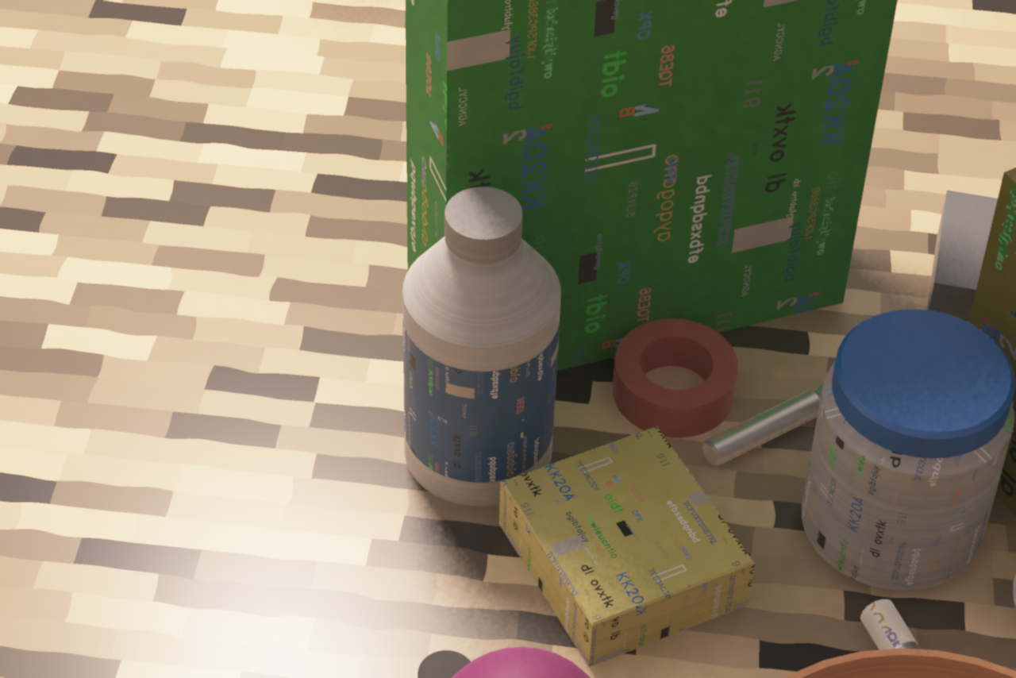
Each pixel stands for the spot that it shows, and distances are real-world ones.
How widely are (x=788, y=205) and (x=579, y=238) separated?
0.097 metres

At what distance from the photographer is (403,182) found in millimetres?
1118

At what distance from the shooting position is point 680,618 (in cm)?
92.8

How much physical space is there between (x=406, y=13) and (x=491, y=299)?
0.401 feet

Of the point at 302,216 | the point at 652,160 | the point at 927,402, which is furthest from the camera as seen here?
the point at 302,216

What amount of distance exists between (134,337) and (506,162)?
211 millimetres

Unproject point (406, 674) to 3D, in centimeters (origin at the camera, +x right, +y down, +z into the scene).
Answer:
(-4.0, 13.2, 91.7)

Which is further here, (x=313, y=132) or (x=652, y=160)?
(x=313, y=132)

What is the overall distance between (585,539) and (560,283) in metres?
0.122

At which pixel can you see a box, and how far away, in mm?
(625, 545), 929 mm

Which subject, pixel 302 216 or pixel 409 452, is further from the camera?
pixel 302 216

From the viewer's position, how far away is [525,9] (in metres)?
0.881

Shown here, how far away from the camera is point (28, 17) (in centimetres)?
119.9

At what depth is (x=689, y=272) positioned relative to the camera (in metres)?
1.017

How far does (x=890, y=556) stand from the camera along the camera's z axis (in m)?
0.930

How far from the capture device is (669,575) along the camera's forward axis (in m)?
0.919

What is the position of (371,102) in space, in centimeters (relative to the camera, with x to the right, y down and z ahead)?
(-6.8, -11.7, 115.9)

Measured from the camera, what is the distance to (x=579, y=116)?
929 mm

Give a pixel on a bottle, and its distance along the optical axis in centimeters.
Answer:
(479,352), 91.2 centimeters
